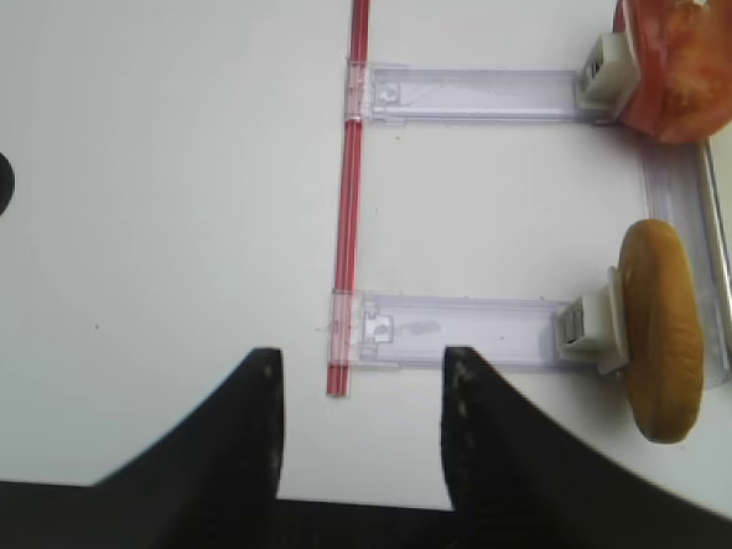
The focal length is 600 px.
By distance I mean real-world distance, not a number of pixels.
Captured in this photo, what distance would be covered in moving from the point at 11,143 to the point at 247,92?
0.141 m

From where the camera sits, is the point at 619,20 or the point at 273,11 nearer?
the point at 619,20

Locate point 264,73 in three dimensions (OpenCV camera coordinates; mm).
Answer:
(-61, -121, 362)

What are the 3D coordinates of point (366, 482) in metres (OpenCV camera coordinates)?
(0.000, 0.098, 0.293)

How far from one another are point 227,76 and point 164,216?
0.313 feet

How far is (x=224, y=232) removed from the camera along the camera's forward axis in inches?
13.10

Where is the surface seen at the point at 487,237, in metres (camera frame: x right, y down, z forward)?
(0.065, -0.020, 0.327)

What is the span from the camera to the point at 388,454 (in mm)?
296

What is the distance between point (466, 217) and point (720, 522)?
275 millimetres

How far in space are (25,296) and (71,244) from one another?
3.6cm

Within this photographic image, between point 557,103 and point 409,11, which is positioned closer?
point 557,103

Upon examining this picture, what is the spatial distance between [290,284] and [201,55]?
0.521 feet

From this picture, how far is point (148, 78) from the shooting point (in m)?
0.364

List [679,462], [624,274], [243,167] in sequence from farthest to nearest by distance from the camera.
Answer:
[243,167], [679,462], [624,274]

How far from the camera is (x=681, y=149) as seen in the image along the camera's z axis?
337mm

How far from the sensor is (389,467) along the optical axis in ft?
0.965

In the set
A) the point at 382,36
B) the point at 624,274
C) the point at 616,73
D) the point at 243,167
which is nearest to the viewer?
the point at 624,274

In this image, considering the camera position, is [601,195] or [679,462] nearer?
[679,462]

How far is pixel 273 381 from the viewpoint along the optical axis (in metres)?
0.105

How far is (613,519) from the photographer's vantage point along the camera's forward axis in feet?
0.204

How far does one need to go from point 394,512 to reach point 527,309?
0.389 ft

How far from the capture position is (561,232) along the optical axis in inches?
12.84

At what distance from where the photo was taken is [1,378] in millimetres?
314
